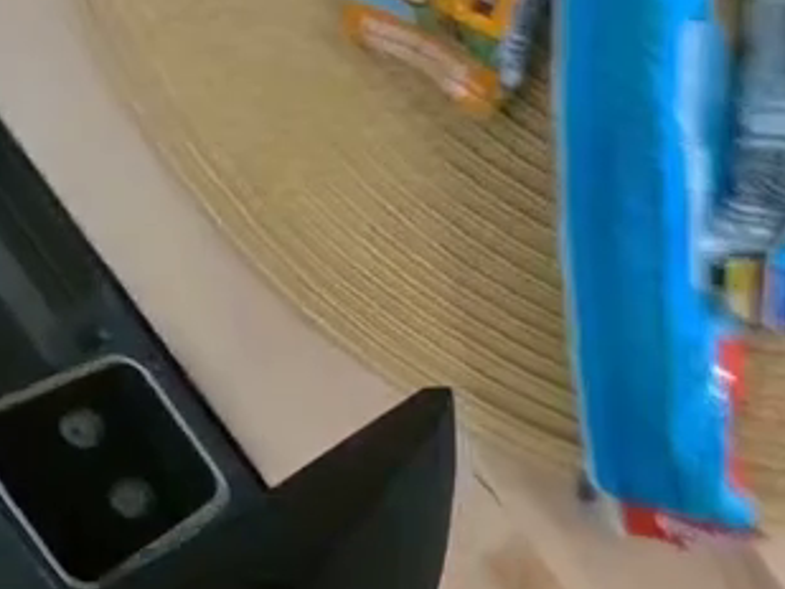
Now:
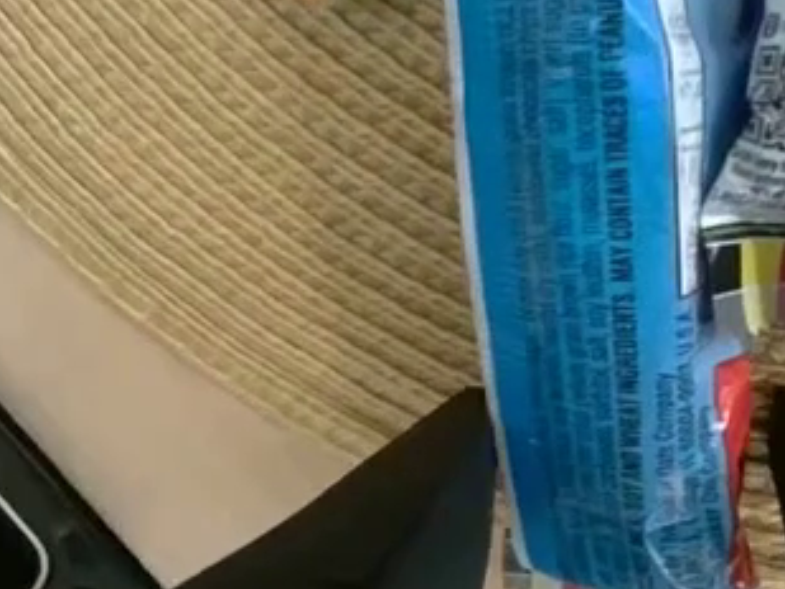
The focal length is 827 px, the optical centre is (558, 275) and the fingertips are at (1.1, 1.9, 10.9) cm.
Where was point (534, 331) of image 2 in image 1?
[605, 317]
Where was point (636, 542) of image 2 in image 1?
[669, 463]
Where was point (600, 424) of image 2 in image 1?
[646, 379]
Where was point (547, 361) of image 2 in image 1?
[612, 337]
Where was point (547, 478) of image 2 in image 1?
[609, 421]
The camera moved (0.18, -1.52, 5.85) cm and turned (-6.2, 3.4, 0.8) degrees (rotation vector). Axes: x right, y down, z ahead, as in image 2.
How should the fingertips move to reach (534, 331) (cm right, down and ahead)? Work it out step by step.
Same point in image 1: (605, 317)
Lens distortion: small
Without the rotation = (605, 317) rotated by (6.2, -3.4, -0.8) degrees = (556, 227)
Disparity in y = 227 − 331 = -104 px
Pixels from centre = 227 − 275 = -48 px
Depth = (focal length × move down − pixels from centre × move ahead) / disparity = (827 × (-1.52) − (-48) × 5.85) / (-104) = (-1257.04 − (-280.8)) / (-104) = -976.24 / (-104) = 9.4 cm
Right of the camera = (x − centre x) × depth / focal length = (534 − 558) × 9.4 / 827 = -0.3 cm
Down from the camera = (y − centre y) × depth / focal length = (331 − 275) × 9.4 / 827 = 0.6 cm
Offset = (right, down, depth) − fingertips = (-0.3, 0.6, 9.4) − (1.1, 1.9, 10.9) = (-1.4, -1.3, -1.5) cm
Is that point where the fingertips would close? maybe
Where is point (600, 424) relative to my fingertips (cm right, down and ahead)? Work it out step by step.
Same point in image 1: (646, 379)
Lens distortion: small
Without the rotation = (646, 379) rotated by (6.2, -3.4, -0.8) degrees = (597, 288)
Disparity in y = 288 − 424 = -136 px
Pixels from centre = 288 − 275 = 13 px
Depth = (focal length × move down − pixels from centre × move ahead) / disparity = (827 × (-1.52) − 13 × 5.85) / (-136) = (-1257.04 − 76.05) / (-136) = -1333.09 / (-136) = 9.8 cm
Right of the camera = (x − centre x) × depth / focal length = (600 − 558) × 9.8 / 827 = 0.5 cm
Down from the camera = (y − centre y) × depth / focal length = (424 − 275) × 9.8 / 827 = 1.8 cm
Offset = (right, down, depth) − fingertips = (0.5, 1.8, 9.8) − (1.1, 1.9, 10.9) = (-0.6, -0.1, -1.1) cm
Is that point where the fingertips would close? yes
